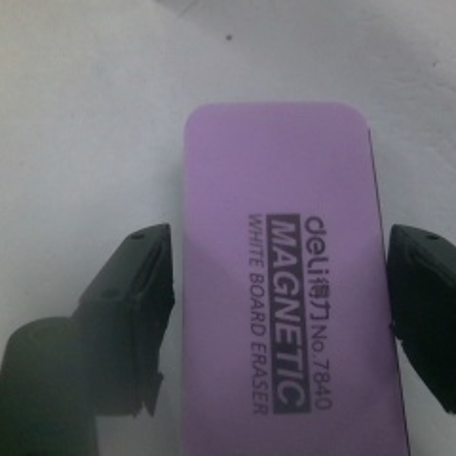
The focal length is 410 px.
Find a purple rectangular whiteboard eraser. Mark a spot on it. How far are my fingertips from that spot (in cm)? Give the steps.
Where the fingertips would meet: at (275, 251), depth ≈ 11.2 cm
Purple rectangular whiteboard eraser: at (291, 375), depth ≈ 8.4 cm
Ahead = object depth - fingertip depth = 8.4 - 11.2 = -2.8 cm
Right of the fingertips ≈ 0.1 cm
Down from the fingertips ≈ 2.3 cm
Distance = sqrt(ahead^2 + right^2 + down^2) = sqrt((-2.8)^2 + 0.1^2 + 2.3^2) = 3.6 cm
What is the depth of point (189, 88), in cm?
14.8
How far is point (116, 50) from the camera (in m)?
0.15
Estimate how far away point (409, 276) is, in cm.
8.5
